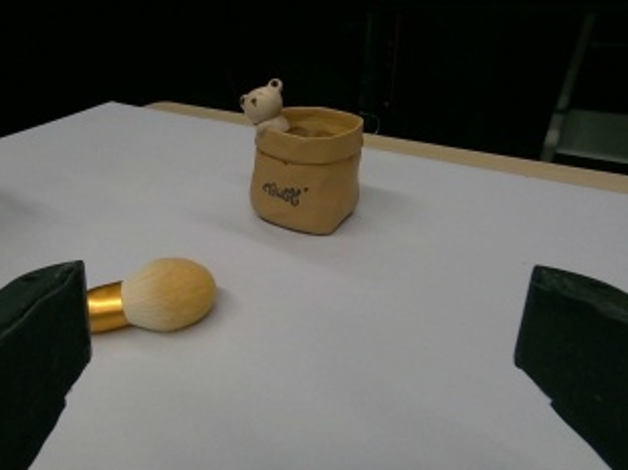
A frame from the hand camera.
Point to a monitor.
I'd need a view that shows the monitor, and this one doesn't.
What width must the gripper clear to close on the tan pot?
approx. 7.7 cm
